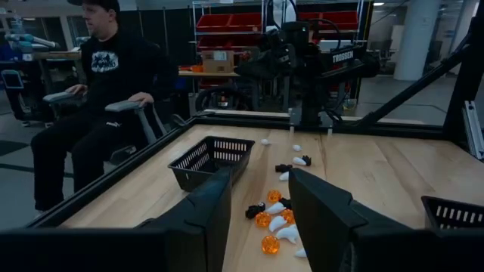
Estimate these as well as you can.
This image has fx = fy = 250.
How far laterally do the gripper fingers have to travel to be aligned with the basket located at 219,152? Use a full sentence.
Lining my fingers up with the basket located at 219,152 takes a sideways move of 2.5 inches to the left.
Would the hand remain short of the basket located at 219,152 following a 7.6 inches forward move along its axis?
yes
camera image wise should i go up or down to be aiming at the white ghost located at 277,222
Use a full sentence.
In this camera frame, the fingers aim at the white ghost located at 277,222 once they move down.
Does the white ghost located at 277,222 appear on the left or right relative to the tool tip? Use a full sentence.
Measured against the claw, the white ghost located at 277,222 lies right.
